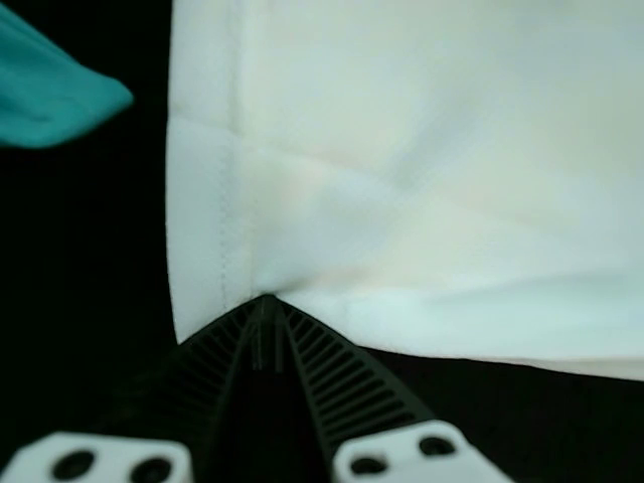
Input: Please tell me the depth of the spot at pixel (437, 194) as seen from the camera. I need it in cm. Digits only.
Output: 14.6
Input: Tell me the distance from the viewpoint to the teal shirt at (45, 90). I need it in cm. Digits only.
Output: 12.9
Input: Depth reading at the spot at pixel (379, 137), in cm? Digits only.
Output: 14.1
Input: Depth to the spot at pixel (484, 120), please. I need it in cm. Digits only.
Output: 14.4
